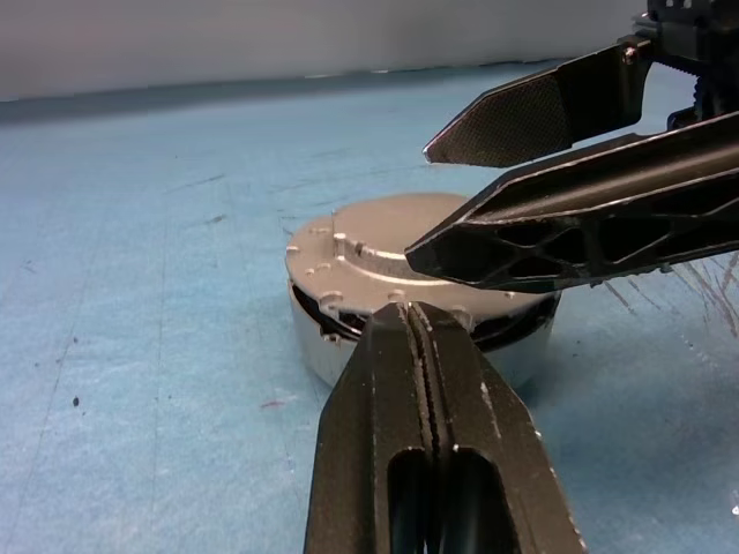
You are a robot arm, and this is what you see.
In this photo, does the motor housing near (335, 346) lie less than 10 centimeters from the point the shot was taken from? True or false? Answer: false
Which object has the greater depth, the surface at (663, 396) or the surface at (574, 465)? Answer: the surface at (663, 396)
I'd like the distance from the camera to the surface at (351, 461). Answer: approx. 5.9 centimeters
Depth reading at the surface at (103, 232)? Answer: approx. 25.0 centimeters
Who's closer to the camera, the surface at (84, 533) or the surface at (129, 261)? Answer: the surface at (84, 533)
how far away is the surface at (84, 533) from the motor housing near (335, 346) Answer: approx. 7.8 centimeters
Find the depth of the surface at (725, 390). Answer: approx. 14.9 centimeters
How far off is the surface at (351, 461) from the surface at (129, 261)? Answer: approx. 20.4 centimeters
